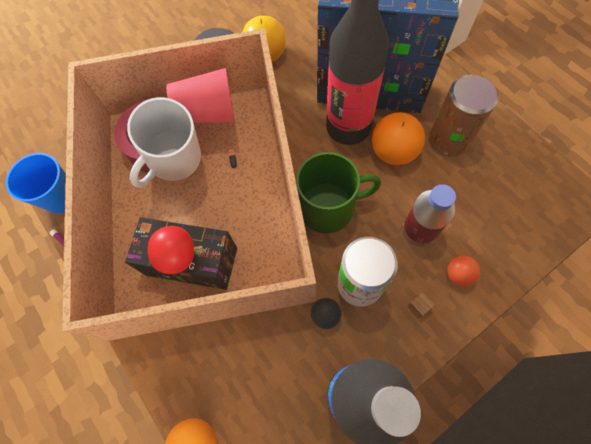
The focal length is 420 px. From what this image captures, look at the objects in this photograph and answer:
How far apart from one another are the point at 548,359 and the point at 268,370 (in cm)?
88.7

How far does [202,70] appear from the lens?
677mm

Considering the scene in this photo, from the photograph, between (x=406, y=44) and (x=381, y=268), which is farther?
(x=406, y=44)

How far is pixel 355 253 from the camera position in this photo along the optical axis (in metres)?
0.498

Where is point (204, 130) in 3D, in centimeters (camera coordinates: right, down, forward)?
(-15.6, -15.7, 71.0)

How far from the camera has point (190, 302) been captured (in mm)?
487

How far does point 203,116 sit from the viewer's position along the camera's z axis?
614mm

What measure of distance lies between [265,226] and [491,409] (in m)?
0.846

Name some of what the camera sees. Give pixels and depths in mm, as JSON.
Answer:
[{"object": "ball", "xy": [464, 271], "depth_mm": 565}, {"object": "can", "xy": [366, 270], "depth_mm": 489}, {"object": "cup", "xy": [38, 181], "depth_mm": 658}, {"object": "mug", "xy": [330, 189], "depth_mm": 659}]

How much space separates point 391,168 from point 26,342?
4.257 feet

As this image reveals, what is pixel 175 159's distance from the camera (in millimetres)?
554

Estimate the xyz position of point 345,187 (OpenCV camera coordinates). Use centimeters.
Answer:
(7.8, -5.4, 64.4)

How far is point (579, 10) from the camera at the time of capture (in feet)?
5.615

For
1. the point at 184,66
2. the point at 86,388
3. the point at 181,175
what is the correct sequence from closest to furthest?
the point at 181,175 < the point at 184,66 < the point at 86,388

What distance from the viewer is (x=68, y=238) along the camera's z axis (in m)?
0.523

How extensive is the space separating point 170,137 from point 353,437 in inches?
19.28

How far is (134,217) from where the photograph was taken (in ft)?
2.158
